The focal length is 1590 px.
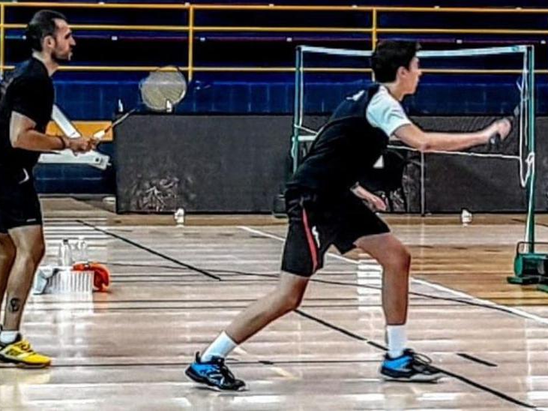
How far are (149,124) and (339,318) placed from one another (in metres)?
9.65

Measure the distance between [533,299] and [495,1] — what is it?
517 inches

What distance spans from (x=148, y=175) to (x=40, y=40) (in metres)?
11.3

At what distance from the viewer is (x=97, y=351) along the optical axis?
27.9 feet

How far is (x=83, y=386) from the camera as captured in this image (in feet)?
24.3

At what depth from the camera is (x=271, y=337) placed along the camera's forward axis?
9.10 metres

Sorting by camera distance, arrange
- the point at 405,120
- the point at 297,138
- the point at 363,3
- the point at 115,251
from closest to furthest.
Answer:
the point at 405,120, the point at 115,251, the point at 297,138, the point at 363,3

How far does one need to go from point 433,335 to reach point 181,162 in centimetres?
1033

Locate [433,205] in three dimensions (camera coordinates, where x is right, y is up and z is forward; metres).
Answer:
(1.96, 0.00, 19.59)

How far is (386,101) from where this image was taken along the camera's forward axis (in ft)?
23.9

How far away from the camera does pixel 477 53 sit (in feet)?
45.2

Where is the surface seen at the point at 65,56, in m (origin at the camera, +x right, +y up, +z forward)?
(-1.04, 0.74, 7.95)

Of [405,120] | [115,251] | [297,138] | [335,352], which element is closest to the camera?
[405,120]

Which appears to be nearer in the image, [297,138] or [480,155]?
[480,155]

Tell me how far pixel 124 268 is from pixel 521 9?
10527 millimetres

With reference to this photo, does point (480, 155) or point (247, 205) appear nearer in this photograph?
point (480, 155)

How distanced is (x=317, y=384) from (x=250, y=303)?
10.5ft

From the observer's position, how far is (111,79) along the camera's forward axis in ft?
73.6

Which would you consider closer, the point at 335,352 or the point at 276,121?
the point at 335,352

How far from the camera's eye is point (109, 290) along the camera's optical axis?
37.2 ft

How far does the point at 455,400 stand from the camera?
23.4 feet

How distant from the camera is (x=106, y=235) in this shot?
16.1 m

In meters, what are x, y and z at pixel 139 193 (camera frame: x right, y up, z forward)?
(-1.62, 0.14, 19.20)
